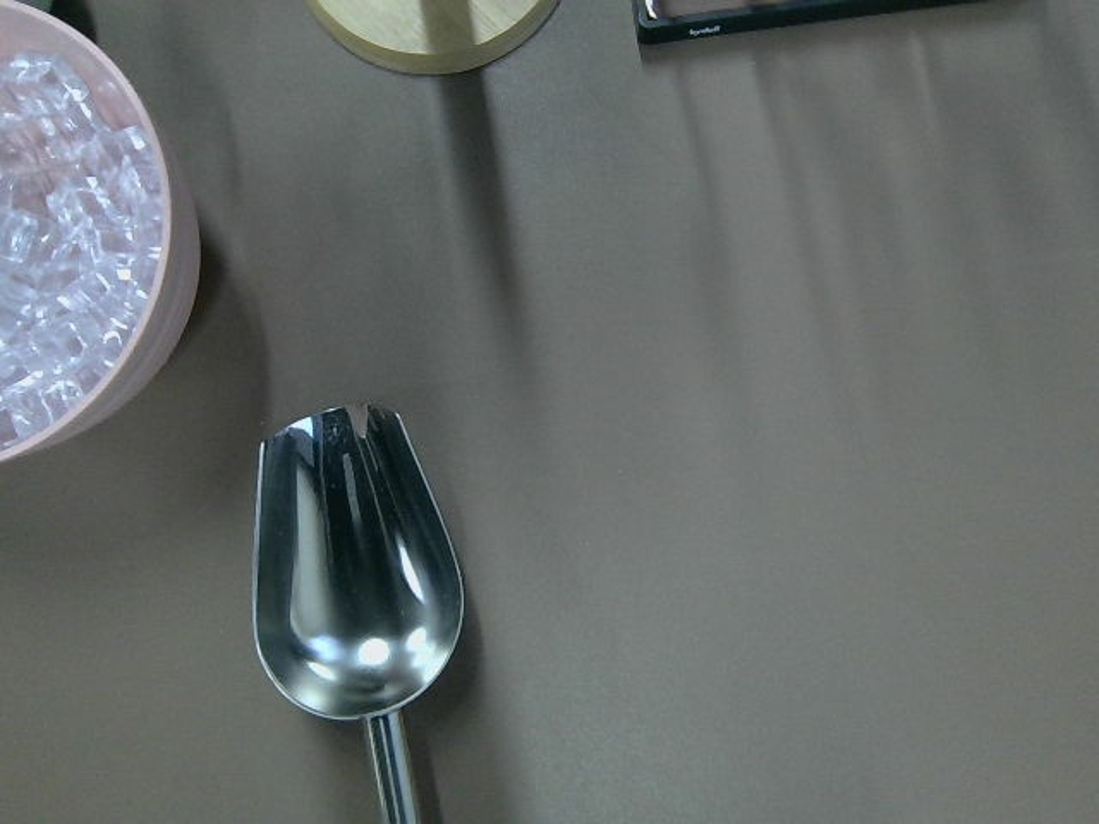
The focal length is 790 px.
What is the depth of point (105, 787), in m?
0.40
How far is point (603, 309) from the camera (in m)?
0.41
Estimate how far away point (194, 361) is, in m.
0.41
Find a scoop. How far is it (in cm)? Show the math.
Pixel: (358, 575)
Edge pixels: (253, 614), (464, 614)
Span in the image = 464 − 253 = 211 px
Physical span ≈ 9.8 cm
Depth = focal length × physical span / span in the image = 790 × 9.8 / 211 = 36.7 cm
